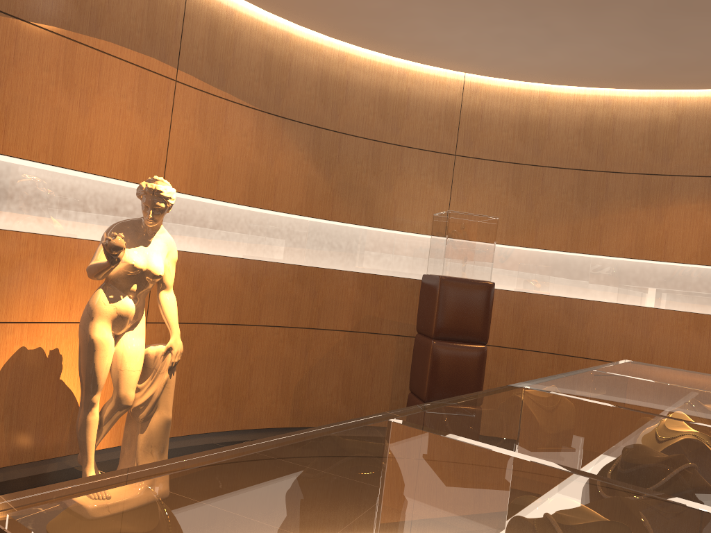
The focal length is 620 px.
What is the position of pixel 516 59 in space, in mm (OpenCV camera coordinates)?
(1298, -1674, 4974)

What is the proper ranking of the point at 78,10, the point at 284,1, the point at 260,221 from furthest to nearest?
the point at 260,221, the point at 284,1, the point at 78,10

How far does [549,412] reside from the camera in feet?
3.94

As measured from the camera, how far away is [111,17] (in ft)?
12.4

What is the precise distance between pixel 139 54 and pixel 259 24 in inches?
43.0

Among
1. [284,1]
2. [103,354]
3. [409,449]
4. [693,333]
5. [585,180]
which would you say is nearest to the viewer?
[409,449]

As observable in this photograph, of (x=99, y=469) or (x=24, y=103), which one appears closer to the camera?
(x=24, y=103)

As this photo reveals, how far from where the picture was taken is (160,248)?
3447 mm

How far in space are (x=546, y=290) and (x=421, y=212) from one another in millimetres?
1327

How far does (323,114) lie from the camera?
201 inches

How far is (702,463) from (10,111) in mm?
3602

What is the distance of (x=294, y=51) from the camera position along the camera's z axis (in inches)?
194

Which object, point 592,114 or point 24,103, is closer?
point 24,103

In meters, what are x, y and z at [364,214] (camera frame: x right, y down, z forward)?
(0.08, -0.45, 5.32)

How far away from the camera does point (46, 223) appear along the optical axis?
3.58 m

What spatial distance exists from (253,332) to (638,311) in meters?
3.30

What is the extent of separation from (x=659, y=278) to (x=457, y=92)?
94.1 inches

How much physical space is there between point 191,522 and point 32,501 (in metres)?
0.14

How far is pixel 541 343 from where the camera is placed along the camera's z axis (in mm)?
5527

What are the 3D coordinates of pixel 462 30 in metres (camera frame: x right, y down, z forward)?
(0.79, -1.74, 4.54)

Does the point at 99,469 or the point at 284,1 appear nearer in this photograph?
the point at 99,469

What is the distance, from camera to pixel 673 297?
523cm

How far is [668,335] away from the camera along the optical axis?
523cm
